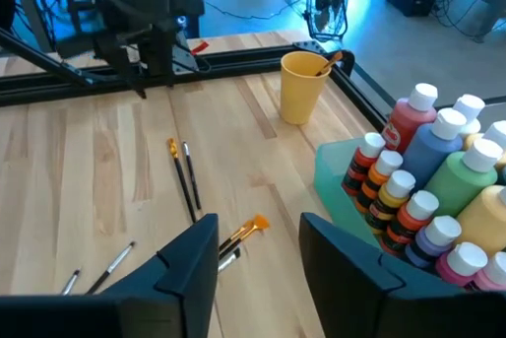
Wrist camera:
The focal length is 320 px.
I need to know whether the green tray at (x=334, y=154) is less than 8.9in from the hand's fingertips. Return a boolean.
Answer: false
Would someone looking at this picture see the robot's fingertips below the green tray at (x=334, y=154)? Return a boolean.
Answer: true
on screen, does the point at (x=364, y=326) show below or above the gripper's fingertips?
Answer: below
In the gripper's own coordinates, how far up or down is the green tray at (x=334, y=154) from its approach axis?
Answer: 3.0in down
